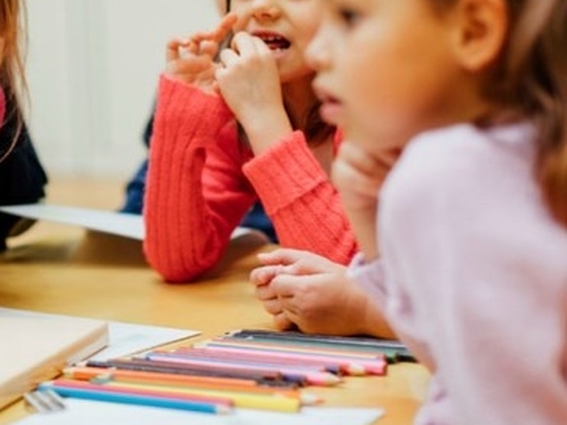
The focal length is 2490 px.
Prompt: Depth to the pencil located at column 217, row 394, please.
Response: ~1.77 m

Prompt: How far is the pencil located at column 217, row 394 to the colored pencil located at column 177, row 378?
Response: ~0.05 m

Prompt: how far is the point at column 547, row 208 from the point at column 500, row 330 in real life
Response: ~0.09 m

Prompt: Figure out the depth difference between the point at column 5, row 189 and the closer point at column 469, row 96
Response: ~0.86 m

